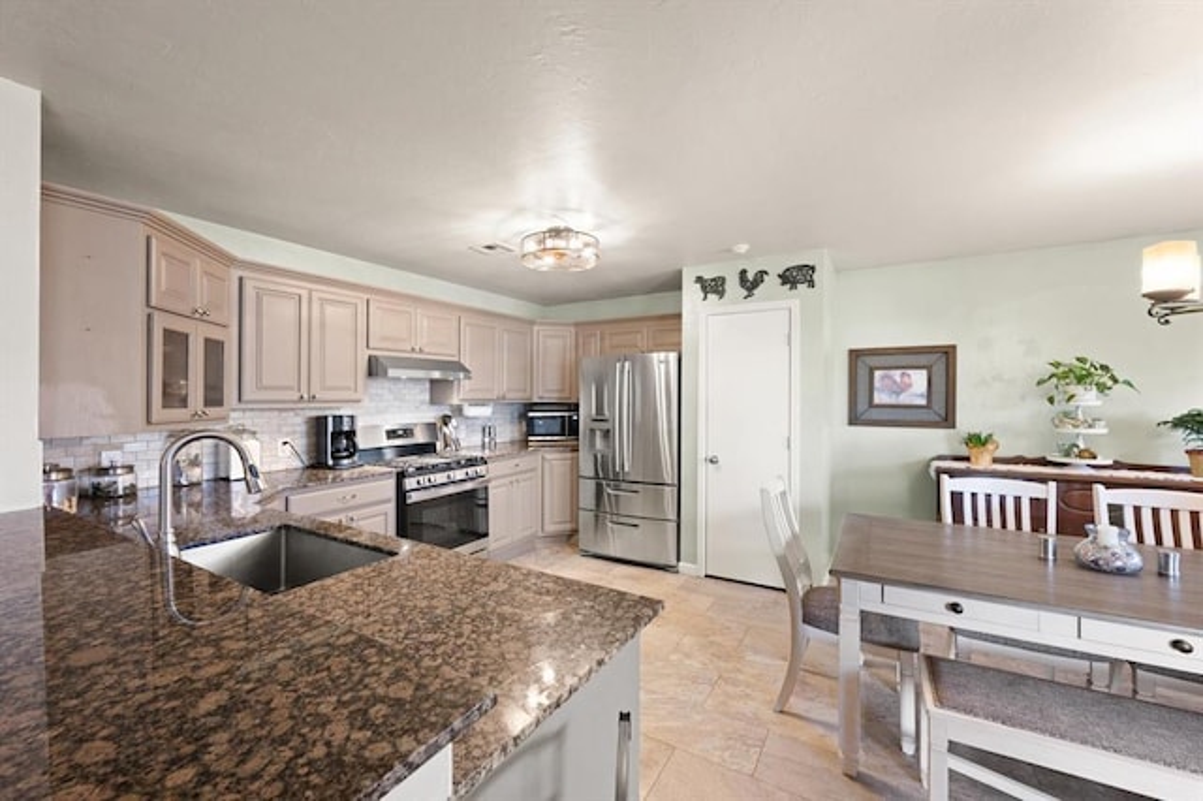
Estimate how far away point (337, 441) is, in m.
3.348
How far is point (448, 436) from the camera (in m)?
4.277
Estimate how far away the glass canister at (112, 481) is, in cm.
232.4
